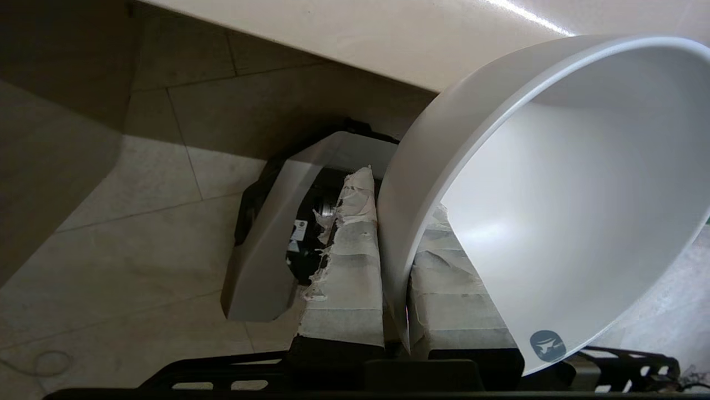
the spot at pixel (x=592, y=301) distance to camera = 6 inches
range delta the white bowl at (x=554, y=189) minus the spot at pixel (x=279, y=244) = -31 inches
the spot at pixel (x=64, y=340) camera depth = 46 inches
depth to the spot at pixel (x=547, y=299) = 6 inches
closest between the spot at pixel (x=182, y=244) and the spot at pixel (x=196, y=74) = the spot at pixel (x=196, y=74)
